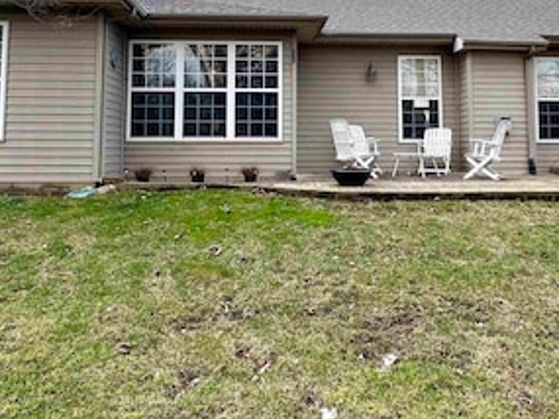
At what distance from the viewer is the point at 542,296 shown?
4.42m

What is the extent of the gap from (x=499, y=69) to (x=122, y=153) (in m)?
7.03

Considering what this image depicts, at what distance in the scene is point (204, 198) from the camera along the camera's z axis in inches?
305

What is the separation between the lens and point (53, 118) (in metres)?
8.05

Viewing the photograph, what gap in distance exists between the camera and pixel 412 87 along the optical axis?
10.4 meters

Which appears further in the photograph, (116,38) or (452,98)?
(452,98)

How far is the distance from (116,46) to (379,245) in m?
5.63

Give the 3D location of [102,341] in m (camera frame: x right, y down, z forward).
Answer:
(-1.14, 0.82, 3.81)

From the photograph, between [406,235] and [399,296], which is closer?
[399,296]

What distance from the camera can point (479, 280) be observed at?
15.6 feet

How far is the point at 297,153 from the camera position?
1031cm

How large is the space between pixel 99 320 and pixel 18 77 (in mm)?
5343

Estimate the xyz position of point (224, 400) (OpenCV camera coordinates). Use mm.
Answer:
(-283, 969, 3128)

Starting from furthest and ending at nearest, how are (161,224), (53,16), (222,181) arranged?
(222,181)
(53,16)
(161,224)

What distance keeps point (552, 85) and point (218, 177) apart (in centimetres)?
661

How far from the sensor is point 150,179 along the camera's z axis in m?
9.21

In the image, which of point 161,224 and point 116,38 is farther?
point 116,38

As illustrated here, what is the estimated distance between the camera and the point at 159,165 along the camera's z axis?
9391mm

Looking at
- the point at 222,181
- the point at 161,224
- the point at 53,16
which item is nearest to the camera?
the point at 161,224

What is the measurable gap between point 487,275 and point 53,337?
346 centimetres

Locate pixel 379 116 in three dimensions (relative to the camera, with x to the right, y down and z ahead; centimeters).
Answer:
(196, -186, 1036)

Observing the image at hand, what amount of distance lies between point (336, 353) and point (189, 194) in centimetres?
488

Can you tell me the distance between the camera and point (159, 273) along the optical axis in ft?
16.4
